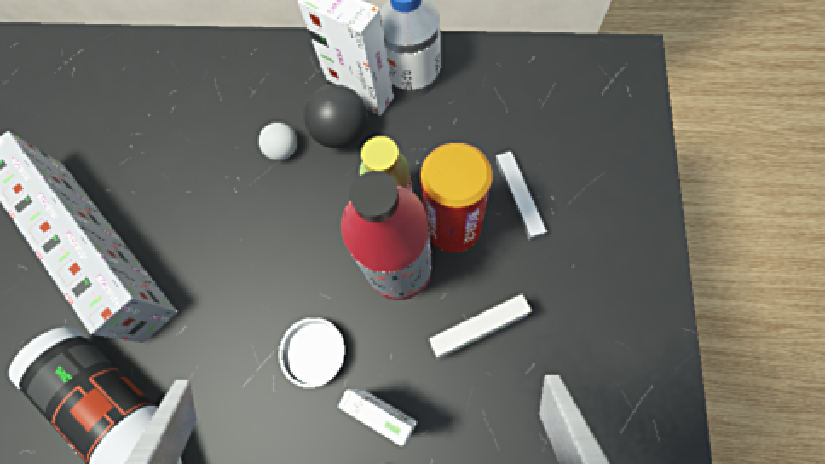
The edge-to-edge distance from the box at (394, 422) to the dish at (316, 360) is 0.027 metres.
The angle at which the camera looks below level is 72 deg.
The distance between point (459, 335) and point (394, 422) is 0.094 metres.
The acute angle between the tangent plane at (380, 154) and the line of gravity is 90 deg.
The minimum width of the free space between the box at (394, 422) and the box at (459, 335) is 0.055 metres.
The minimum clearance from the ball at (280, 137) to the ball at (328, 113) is 0.016 metres.
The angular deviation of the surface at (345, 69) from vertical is 0 deg.
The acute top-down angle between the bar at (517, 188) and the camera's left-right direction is 73 deg.
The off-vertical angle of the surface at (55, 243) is 90 deg.
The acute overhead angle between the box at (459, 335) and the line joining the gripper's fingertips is 23 deg.
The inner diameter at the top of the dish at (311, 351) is 0.055 metres.
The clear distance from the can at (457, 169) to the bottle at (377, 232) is 0.009 metres.
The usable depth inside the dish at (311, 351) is 0.016 metres.
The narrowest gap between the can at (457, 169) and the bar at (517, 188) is 0.039 metres.
